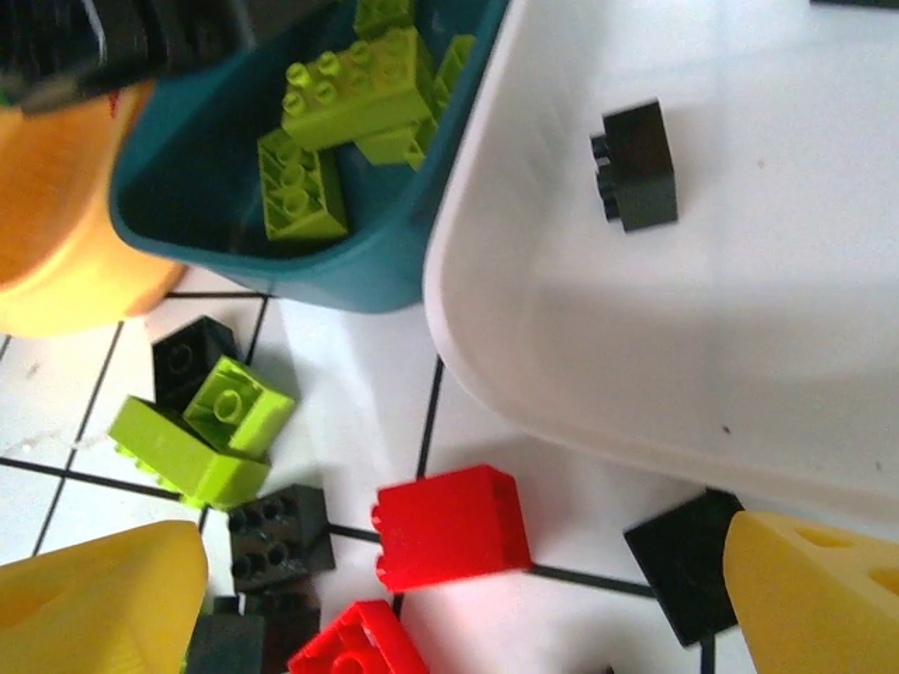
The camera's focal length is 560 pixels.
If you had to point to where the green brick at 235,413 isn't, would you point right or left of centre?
Right

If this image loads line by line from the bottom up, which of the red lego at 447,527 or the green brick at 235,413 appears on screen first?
The red lego

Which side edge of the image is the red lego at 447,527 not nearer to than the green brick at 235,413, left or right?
Left

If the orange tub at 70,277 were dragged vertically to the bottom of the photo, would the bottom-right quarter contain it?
No

